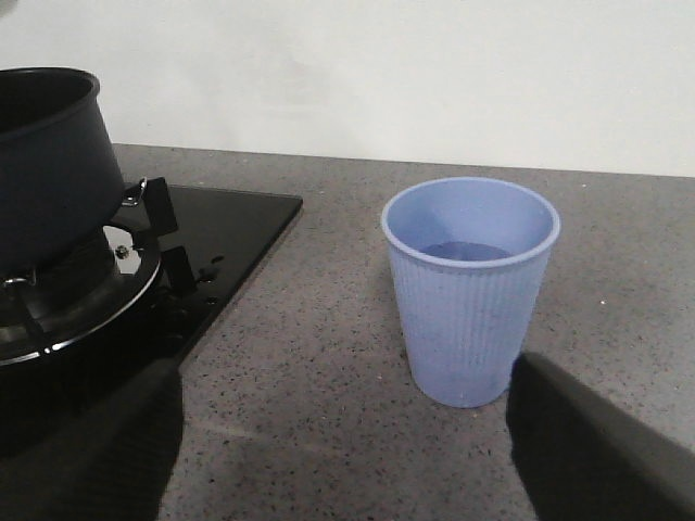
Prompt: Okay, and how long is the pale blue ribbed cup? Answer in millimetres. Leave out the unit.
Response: 119

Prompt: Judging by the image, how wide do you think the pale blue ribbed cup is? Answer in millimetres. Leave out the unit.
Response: 70

